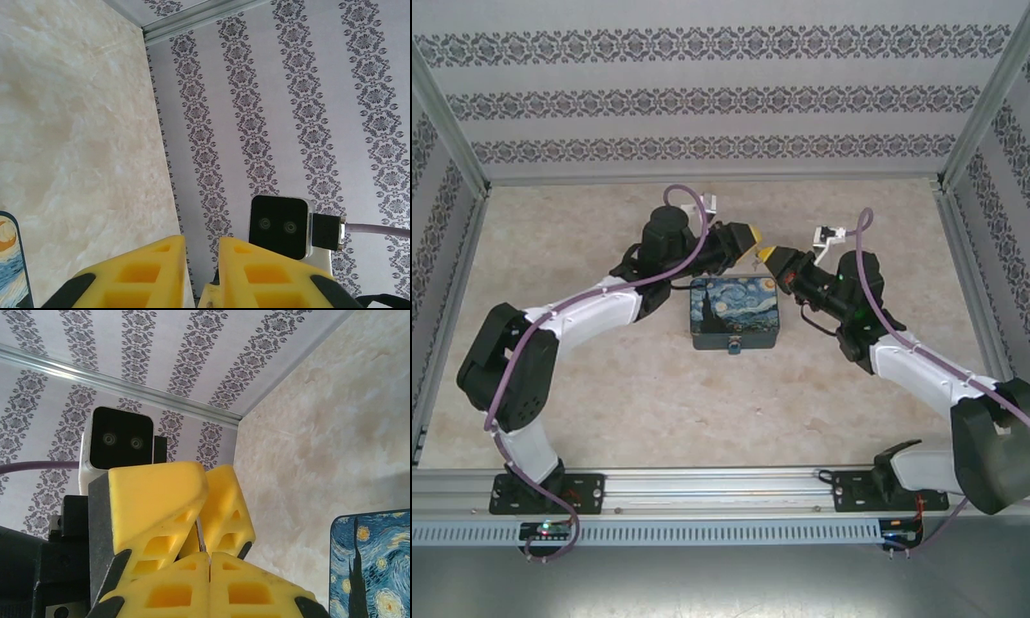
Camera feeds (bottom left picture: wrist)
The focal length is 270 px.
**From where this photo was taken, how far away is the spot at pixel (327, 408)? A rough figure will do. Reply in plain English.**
Relative to the camera, the spot at pixel (327, 408) sits at a depth of 43 cm.

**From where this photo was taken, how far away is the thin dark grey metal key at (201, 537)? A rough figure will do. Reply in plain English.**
Relative to the camera, the thin dark grey metal key at (201, 537) sits at a depth of 12 cm.

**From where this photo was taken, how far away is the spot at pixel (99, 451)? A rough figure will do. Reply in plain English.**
Relative to the camera, the spot at pixel (99, 451) sits at a depth of 18 cm.

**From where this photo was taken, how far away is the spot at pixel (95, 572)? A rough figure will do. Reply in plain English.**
Relative to the camera, the spot at pixel (95, 572) sits at a depth of 11 cm.

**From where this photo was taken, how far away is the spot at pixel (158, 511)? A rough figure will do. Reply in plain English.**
Relative to the camera, the spot at pixel (158, 511) sits at a depth of 9 cm.

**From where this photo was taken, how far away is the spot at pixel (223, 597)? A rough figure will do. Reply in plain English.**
Relative to the camera, the spot at pixel (223, 597) sits at a depth of 6 cm.

